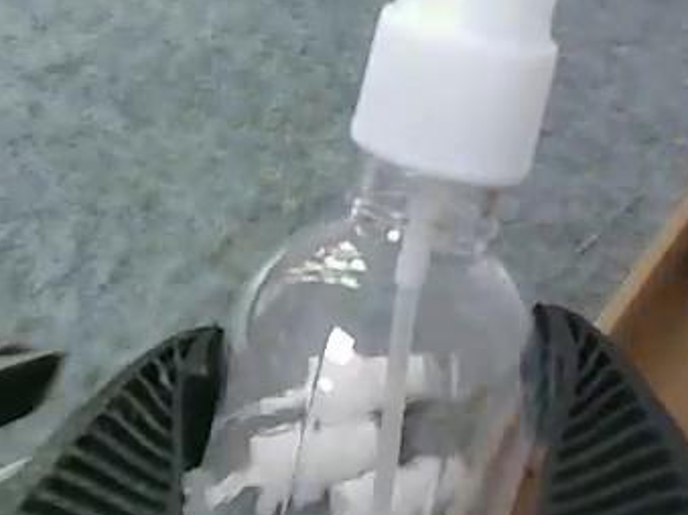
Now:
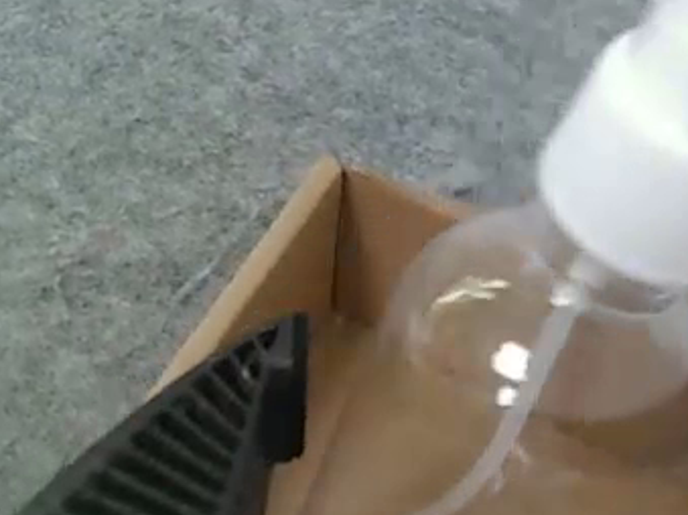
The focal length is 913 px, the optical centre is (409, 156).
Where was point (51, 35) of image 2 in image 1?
hidden
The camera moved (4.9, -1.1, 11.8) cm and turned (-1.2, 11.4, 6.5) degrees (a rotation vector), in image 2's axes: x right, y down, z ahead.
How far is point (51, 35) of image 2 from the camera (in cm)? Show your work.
Match in image 1: hidden, so can't triangulate
Estimated depth: about 25.5 cm
